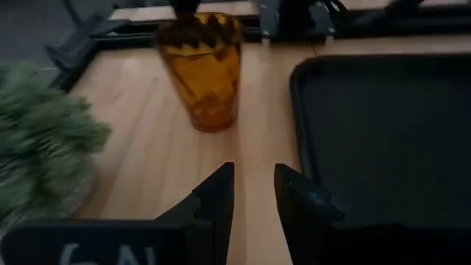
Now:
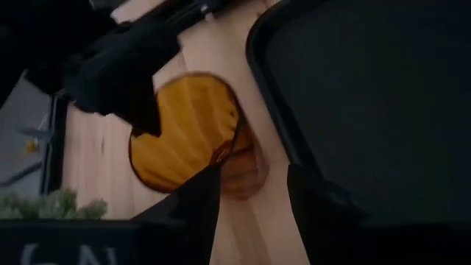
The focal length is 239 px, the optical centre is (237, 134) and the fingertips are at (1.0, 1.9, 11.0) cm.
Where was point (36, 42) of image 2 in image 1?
out of view
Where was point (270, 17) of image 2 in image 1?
[321, 62]
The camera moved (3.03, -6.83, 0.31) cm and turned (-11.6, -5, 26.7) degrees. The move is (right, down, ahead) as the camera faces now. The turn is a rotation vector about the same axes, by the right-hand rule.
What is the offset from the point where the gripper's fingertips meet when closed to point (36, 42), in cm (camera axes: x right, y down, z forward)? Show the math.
Match in image 1: out of view, so can't triangulate
Depth: about 13.6 cm
Right of the camera: about -11.6 cm
Down from the camera: about -5.3 cm
Offset = (right, down, depth) - fingertips = (-11.6, -5.3, 13.6) - (1.0, 1.9, 11.0) = (-12.6, -7.2, 2.6) cm
If I closed now, would that point be between the fingertips? no
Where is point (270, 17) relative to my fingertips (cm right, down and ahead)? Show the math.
Match in image 1: (321, 62)
Lens distortion: small
With the camera's turn undone = (321, 62) rotated by (11.6, 5, -26.7) degrees = (295, -38)
Parallax in y = -38 - 17 = -55 px
Pixels from centre = -38 - 134 = -172 px
Depth = (focal length * move down - pixels from centre * move ahead) / parallax = (239 * (-6.83) - (-172) * 0.31) / (-55) = (-1632.37 - (-53.32)) / (-55) = -1579.05 / (-55) = 28.7 cm
Right of the camera: about 4.0 cm
Down from the camera: about -14.2 cm
Offset = (right, down, depth) - fingertips = (4.0, -14.2, 28.7) - (1.0, 1.9, 11.0) = (3.0, -16.1, 17.7) cm
If I closed now, would that point be between the fingertips? no
